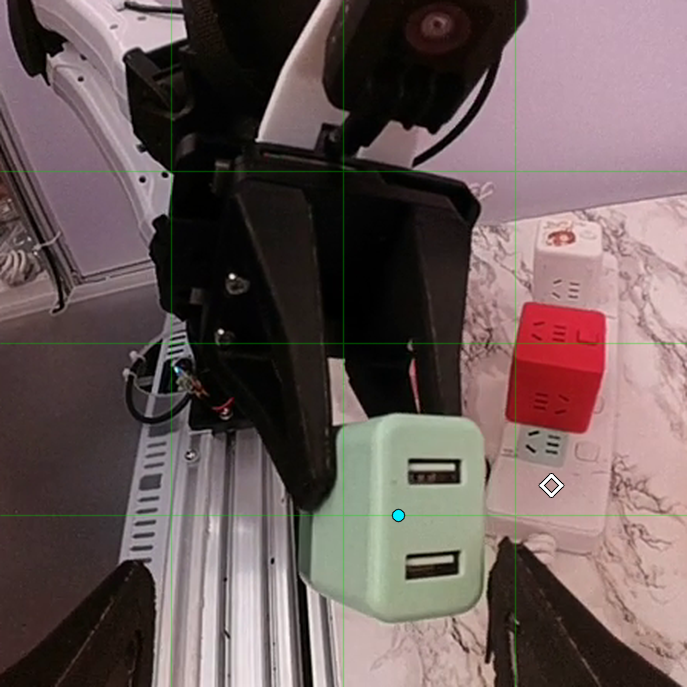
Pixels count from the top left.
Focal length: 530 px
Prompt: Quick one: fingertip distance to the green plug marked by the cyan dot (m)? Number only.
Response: 0.023

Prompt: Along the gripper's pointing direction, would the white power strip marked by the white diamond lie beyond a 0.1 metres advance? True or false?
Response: true

